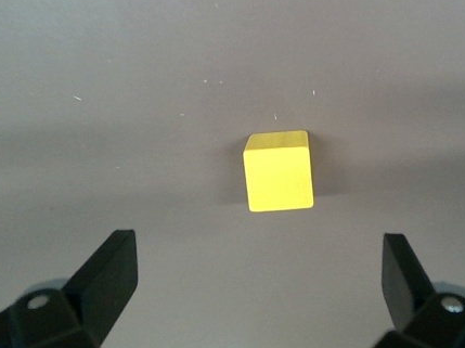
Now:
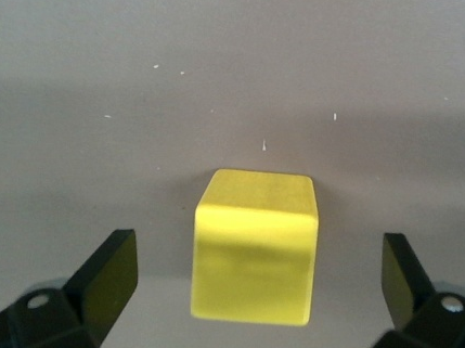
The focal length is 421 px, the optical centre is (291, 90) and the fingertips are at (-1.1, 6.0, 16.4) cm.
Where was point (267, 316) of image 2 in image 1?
[291, 204]
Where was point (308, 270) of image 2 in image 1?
[308, 176]
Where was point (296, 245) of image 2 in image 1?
[299, 164]
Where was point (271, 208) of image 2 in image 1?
[282, 146]
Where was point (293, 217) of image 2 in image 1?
[295, 149]
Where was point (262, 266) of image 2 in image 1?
[283, 178]
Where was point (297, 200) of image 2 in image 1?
[297, 141]
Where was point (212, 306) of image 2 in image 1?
[260, 203]
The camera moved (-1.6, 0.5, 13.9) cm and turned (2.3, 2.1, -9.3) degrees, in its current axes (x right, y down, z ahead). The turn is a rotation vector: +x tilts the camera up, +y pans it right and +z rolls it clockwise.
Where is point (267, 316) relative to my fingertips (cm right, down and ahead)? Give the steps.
Match in image 1: (291, 204)
Lens distortion: small
With the camera's turn undone = (291, 204) rotated by (-2.3, -2.1, 9.3) degrees = (255, 220)
Shift in y = 220 - 316 = -96 px
Pixels from centre = 220 - 90 = 130 px
Depth = (focal length * move down - pixels from centre * move ahead) / shift = (421 * 0.5 - 130 * 13.9) / (-96) = (210.5 - 1807) / (-96) = -1596.5 / (-96) = 16.6 cm
Right of the camera = (x - centre x) * depth / focal length = (267 - 291) * 16.6 / 421 = -0.9 cm
Down from the camera = (y - centre y) * depth / focal length = (316 - 90) * 16.6 / 421 = 8.9 cm
Offset = (right, down, depth) - fingertips = (-0.9, 8.9, 16.6) - (-1.1, 6.0, 16.4) = (0.2, 2.9, 0.2) cm
Would closing now pinch that exact spot? no
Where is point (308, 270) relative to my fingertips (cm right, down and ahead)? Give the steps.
Match in image 1: (308, 176)
Lens distortion: small
With the camera's turn undone = (308, 176) rotated by (-2.3, -2.1, 9.3) degrees = (277, 194)
Shift in y = 194 - 270 = -76 px
Pixels from centre = 194 - 90 = 104 px
Depth = (focal length * move down - pixels from centre * move ahead) / shift = (421 * 0.5 - 104 * 13.9) / (-76) = (210.5 - 1445.6) / (-76) = -1235.1 / (-76) = 16.3 cm
Right of the camera = (x - centre x) * depth / focal length = (308 - 291) * 16.3 / 421 = 0.7 cm
Down from the camera = (y - centre y) * depth / focal length = (270 - 90) * 16.3 / 421 = 7.0 cm
Offset = (right, down, depth) - fingertips = (0.7, 7.0, 16.3) - (-1.1, 6.0, 16.4) = (1.8, 1.0, -0.1) cm
Would closing now pinch that exact spot? maybe
